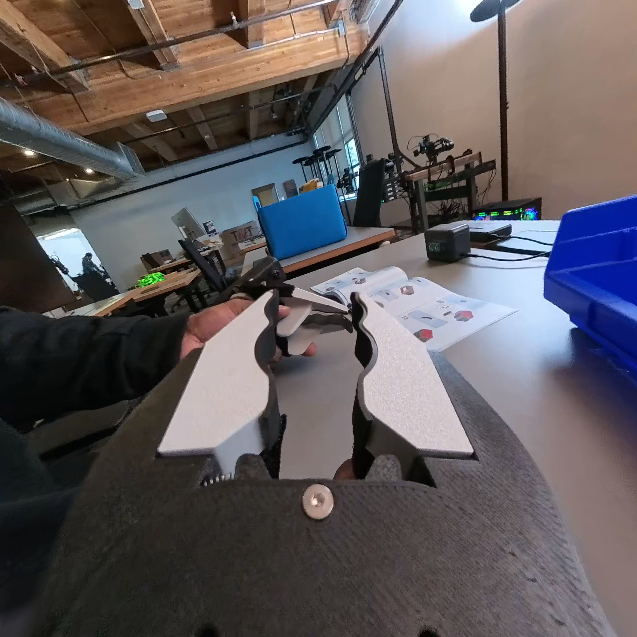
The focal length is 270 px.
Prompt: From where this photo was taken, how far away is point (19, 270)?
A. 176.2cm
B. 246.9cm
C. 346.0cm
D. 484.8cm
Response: A

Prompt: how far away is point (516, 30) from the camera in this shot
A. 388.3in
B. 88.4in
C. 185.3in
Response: B

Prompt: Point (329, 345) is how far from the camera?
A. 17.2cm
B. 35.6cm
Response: B

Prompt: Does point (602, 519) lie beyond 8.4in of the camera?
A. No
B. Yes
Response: A

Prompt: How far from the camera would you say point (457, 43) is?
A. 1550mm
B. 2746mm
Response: B

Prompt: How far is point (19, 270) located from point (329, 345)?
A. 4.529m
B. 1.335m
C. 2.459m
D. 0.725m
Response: C

